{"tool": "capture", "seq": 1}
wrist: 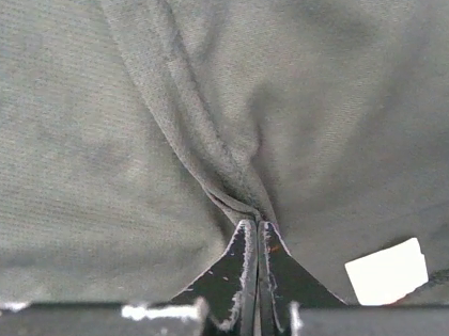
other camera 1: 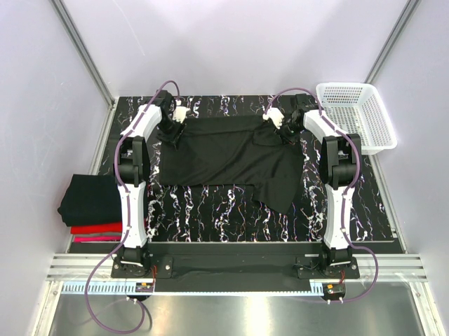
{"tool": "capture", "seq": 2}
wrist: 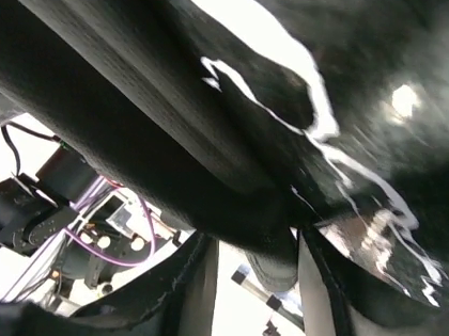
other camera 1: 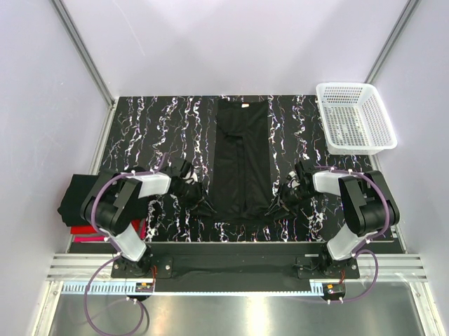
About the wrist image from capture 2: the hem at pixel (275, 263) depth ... 14.1 cm
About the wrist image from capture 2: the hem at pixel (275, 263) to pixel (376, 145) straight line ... 8.1 cm
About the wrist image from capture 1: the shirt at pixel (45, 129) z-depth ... 14.8 cm
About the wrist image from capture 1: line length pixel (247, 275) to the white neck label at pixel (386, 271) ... 9.7 cm
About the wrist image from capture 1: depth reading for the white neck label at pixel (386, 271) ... 16.7 cm
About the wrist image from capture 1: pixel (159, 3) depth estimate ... 12.9 cm
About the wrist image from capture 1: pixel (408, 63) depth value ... 13.8 cm
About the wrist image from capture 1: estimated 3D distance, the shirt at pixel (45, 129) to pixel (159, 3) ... 5.8 cm
